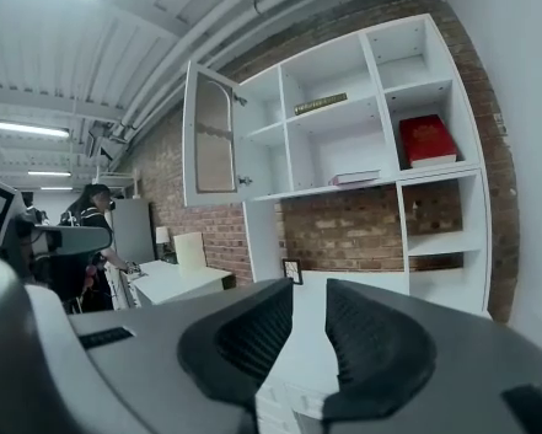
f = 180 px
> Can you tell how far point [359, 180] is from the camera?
roughly 56.2cm
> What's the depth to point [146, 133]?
roughly 256.2cm
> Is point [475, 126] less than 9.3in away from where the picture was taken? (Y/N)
N
